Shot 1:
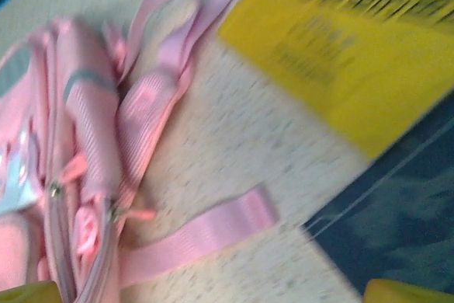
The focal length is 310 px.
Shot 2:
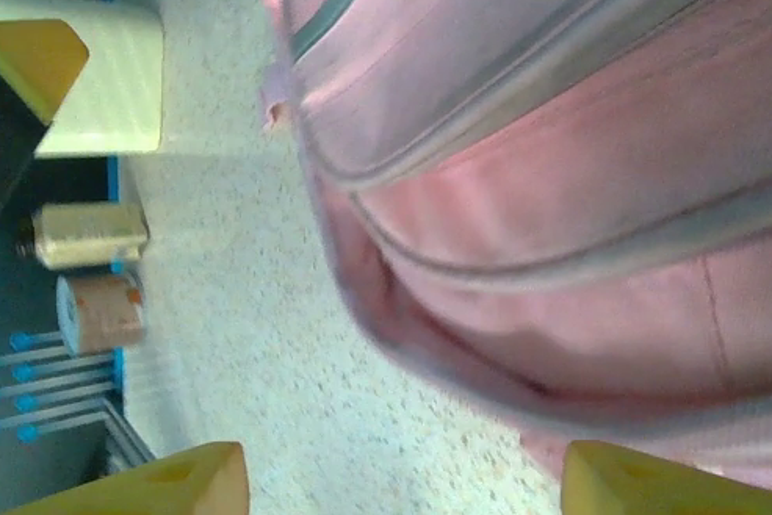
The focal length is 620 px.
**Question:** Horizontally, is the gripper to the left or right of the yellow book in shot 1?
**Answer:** Left

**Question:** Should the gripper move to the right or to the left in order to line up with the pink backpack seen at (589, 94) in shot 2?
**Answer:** Right

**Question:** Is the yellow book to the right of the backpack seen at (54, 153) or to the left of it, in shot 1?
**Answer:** Right

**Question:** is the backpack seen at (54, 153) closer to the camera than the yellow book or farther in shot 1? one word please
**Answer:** Farther

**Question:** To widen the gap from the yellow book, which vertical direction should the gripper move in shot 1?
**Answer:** Down

